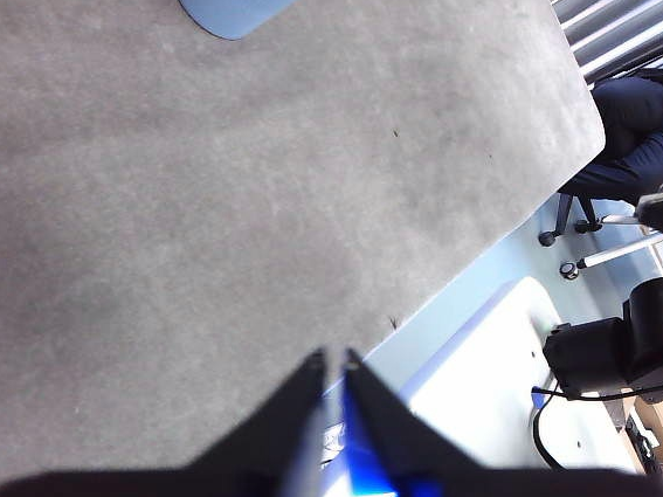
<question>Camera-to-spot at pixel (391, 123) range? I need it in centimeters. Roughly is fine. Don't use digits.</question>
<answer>forty-three centimetres</answer>
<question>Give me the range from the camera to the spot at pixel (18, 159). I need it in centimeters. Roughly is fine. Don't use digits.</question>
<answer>twenty-three centimetres</answer>
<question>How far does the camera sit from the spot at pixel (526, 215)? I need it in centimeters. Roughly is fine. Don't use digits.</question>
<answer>fifty-five centimetres</answer>
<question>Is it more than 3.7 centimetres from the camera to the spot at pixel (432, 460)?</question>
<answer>yep</answer>
